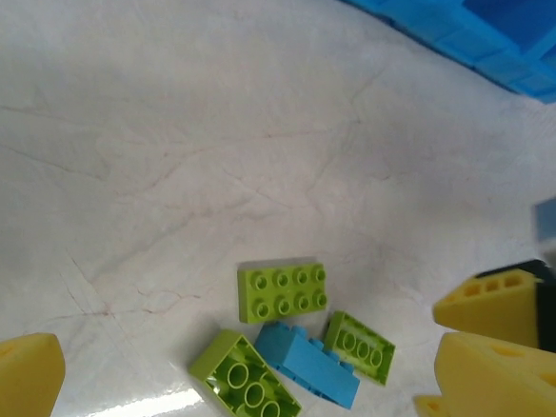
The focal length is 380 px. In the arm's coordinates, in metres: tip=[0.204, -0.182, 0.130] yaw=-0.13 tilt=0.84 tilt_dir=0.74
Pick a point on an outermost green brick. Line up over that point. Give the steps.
Outermost green brick: pixel (282, 291)
Where the gripper would land: (113, 312)
Error right in the picture ≈ 0.099 m
Error up in the picture ≈ 0.007 m
Picture right, in the arm's axes = (cos(yaw), sin(yaw)) = (cos(-0.13), sin(-0.13)) = (0.992, -0.130)
Picture up, in the arm's axes = (-sin(yaw), cos(yaw)) = (0.130, 0.992)
Move = error right * picture right + error up * picture up = 0.099 * (0.992, -0.130) + 0.007 * (0.130, 0.992) = (0.099, -0.006) m
Target = tip + move = (0.204, -0.182) + (0.099, -0.006) = (0.303, -0.188) m
Length of the move = sqrt(0.099^2 + (-0.006)^2) = 0.099 m
Lined up already (within 0.02 m)? 0.099 >= 0.02, so no
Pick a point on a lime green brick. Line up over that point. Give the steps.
Lime green brick: pixel (233, 374)
Where the gripper would land: (113, 312)
Error right in the picture ≈ 0.061 m
Error up in the picture ≈ -0.035 m
Picture right, in the arm's axes = (cos(yaw), sin(yaw)) = (cos(-0.13), sin(-0.13)) = (0.992, -0.130)
Picture up, in the arm's axes = (-sin(yaw), cos(yaw)) = (0.130, 0.992)
Move = error right * picture right + error up * picture up = 0.061 * (0.992, -0.130) + (-0.035) * (0.130, 0.992) = (0.056, -0.043) m
Target = tip + move = (0.204, -0.182) + (0.056, -0.043) = (0.260, -0.225) m
Length of the move = sqrt(0.056^2 + (-0.043)^2) = 0.071 m
Lined up already (within 0.02 m)? 0.071 >= 0.02, so no
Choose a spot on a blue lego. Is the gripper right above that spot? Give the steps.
Blue lego: pixel (299, 357)
Where the gripper would land: (113, 312)
Error right in the picture ≈ 0.093 m
Error up in the picture ≈ -0.028 m
Picture right, in the arm's axes = (cos(yaw), sin(yaw)) = (cos(-0.13), sin(-0.13)) = (0.992, -0.130)
Picture up, in the arm's axes = (-sin(yaw), cos(yaw)) = (0.130, 0.992)
Move = error right * picture right + error up * picture up = 0.093 * (0.992, -0.130) + (-0.028) * (0.130, 0.992) = (0.089, -0.040) m
Target = tip + move = (0.204, -0.182) + (0.089, -0.040) = (0.293, -0.222) m
Length of the move = sqrt(0.089^2 + (-0.040)^2) = 0.098 m
Lined up (within 0.02 m)? 0.098 >= 0.02, so no
